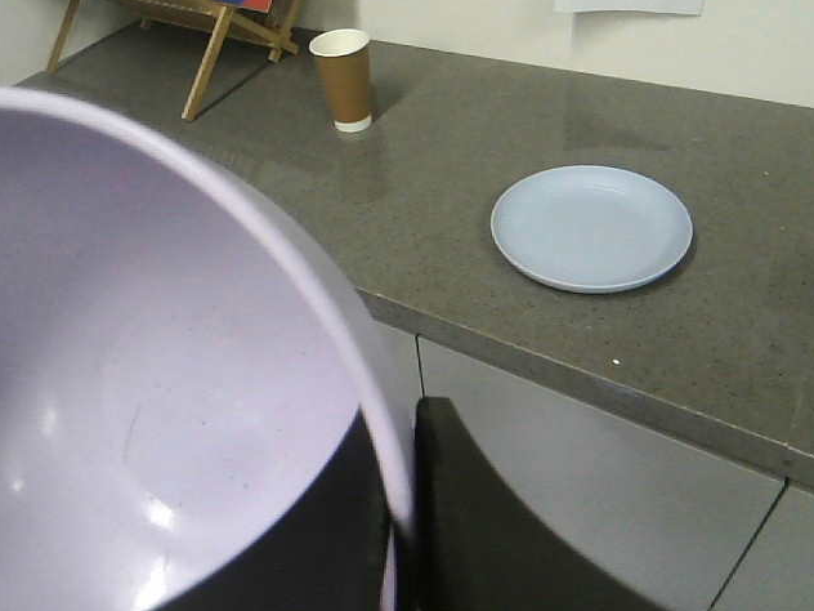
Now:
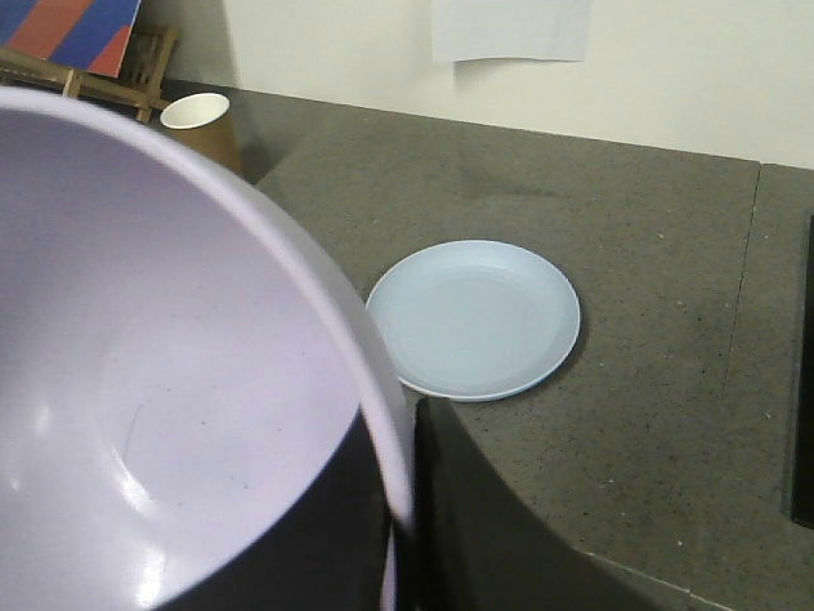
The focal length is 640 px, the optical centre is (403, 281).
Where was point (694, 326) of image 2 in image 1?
[796, 247]
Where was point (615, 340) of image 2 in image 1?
[720, 255]
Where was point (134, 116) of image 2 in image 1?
[268, 55]
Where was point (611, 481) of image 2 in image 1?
[716, 361]
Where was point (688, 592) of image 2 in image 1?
[785, 445]
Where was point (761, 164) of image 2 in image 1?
out of view
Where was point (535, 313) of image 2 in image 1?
[646, 229]
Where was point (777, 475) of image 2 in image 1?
out of view
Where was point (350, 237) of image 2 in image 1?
[470, 163]
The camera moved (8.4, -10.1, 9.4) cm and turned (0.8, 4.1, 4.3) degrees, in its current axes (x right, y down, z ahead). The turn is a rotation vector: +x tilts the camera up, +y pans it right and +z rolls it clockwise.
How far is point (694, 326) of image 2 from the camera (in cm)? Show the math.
In image 1: (796, 247)
Lens distortion: small
With the camera's turn undone = (796, 247) rotated by (-0.8, -4.1, -4.3) degrees = (732, 231)
Disparity in y = 231 - 326 = -95 px
Pixels from centre = 231 - 281 = -50 px
Depth = (focal length · move down - pixels from centre · move ahead) / disparity = (640 · (-10.1) - (-50) · 9.4) / (-95) = (-6464 - (-470)) / (-95) = -5994 / (-95) = 63.1 cm
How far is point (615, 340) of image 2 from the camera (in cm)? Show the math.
In image 1: (720, 255)
Lens distortion: small
With the camera's turn undone = (720, 255) rotated by (-0.8, -4.1, -4.3) degrees = (662, 243)
Disparity in y = 243 - 340 = -97 px
Pixels from centre = 243 - 281 = -38 px
Depth = (focal length · move down - pixels from centre · move ahead) / disparity = (640 · (-10.1) - (-38) · 9.4) / (-97) = (-6464 - (-357.2)) / (-97) = -6106.8 / (-97) = 63.0 cm
